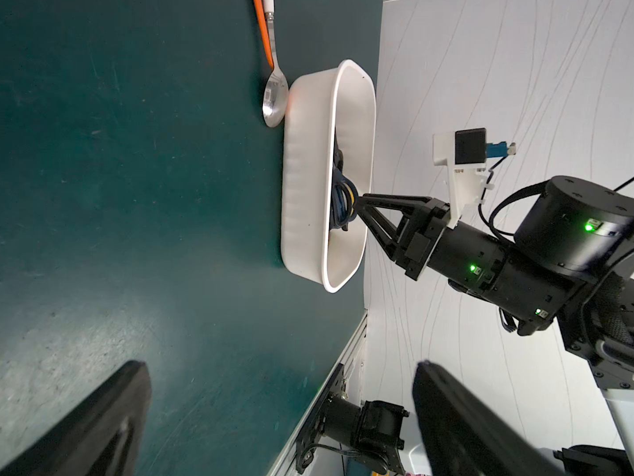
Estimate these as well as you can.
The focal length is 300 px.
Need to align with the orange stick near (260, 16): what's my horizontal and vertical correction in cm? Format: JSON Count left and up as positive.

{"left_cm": 2.0, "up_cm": 11.5}

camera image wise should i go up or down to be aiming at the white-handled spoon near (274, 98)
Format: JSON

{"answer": "up"}

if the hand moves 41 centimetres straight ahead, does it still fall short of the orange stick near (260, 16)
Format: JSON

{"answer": false}

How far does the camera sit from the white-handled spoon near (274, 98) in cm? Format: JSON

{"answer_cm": 29.3}

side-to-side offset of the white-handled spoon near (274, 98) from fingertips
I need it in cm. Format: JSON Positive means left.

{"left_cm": 0.8}

